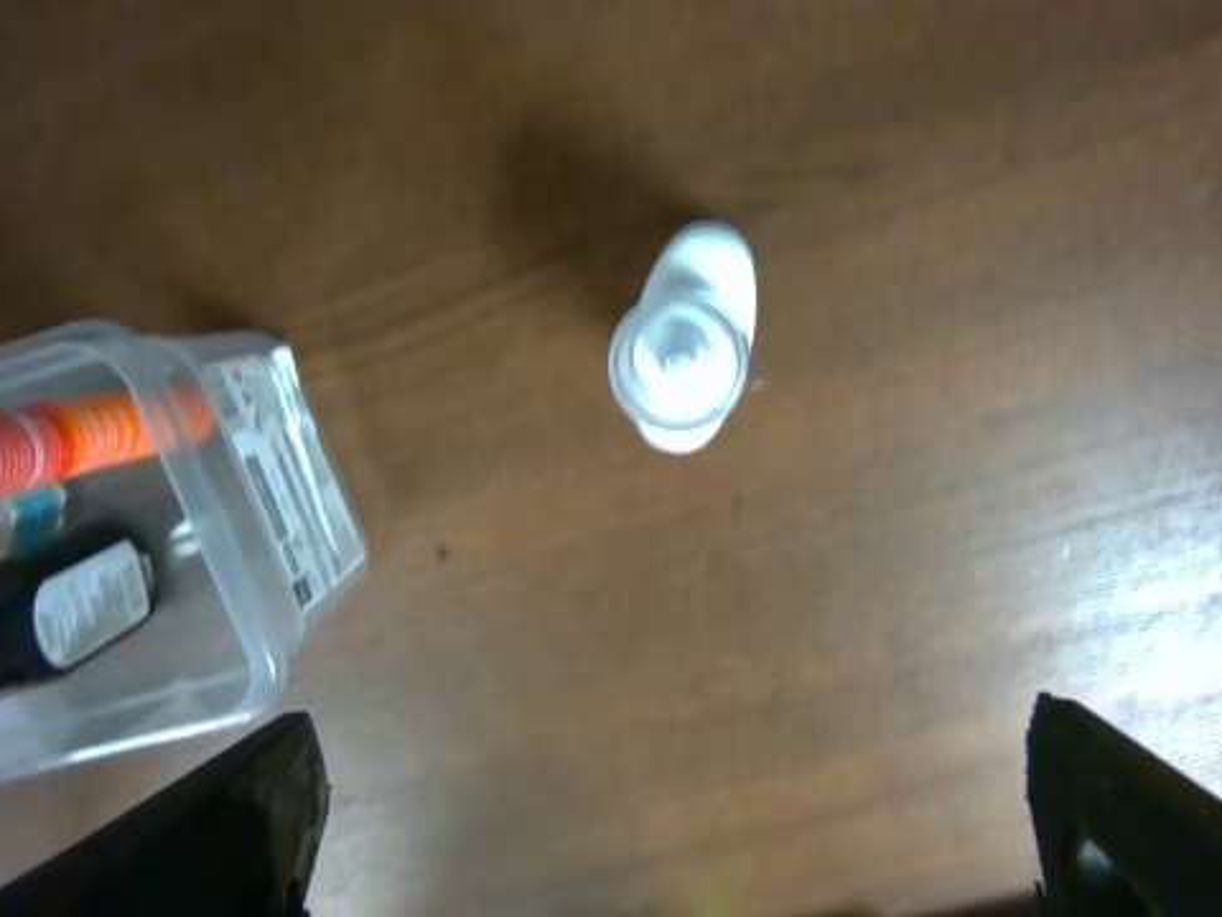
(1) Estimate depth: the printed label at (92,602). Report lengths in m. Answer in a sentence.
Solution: In this image, the depth of the printed label at (92,602) is roughly 0.329 m.
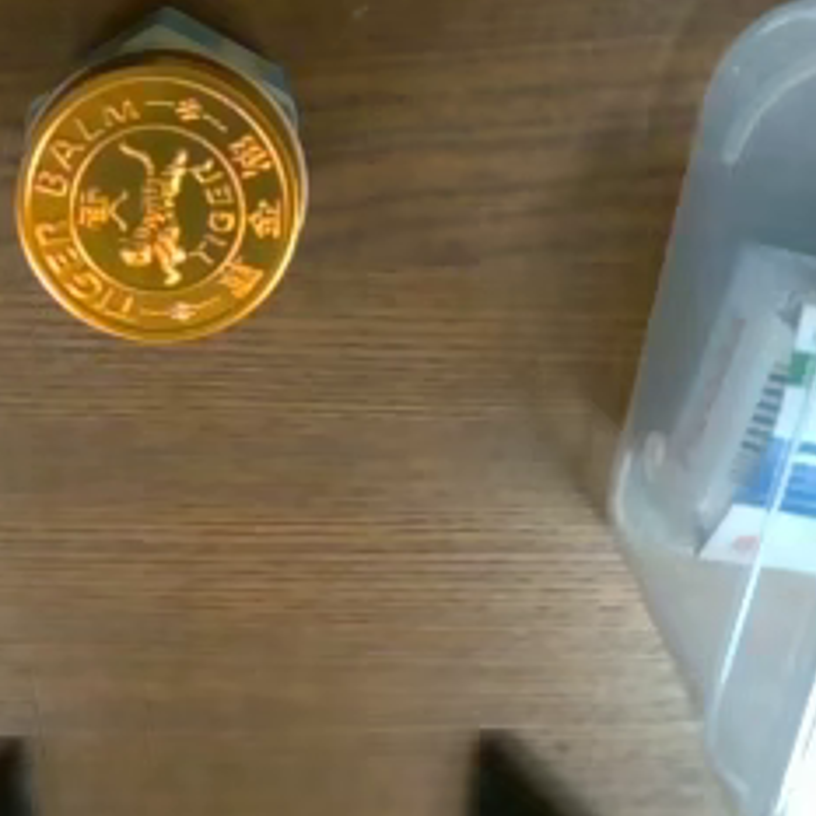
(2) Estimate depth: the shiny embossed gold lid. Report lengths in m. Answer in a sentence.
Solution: In this image, the depth of the shiny embossed gold lid is roughly 0.151 m.
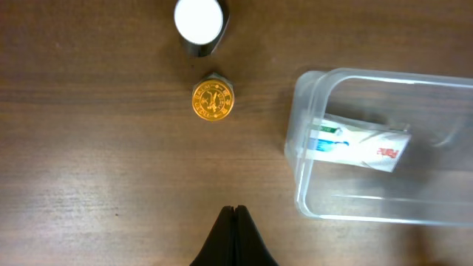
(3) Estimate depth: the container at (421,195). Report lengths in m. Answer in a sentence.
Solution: In this image, the depth of the container at (421,195) is roughly 0.335 m.
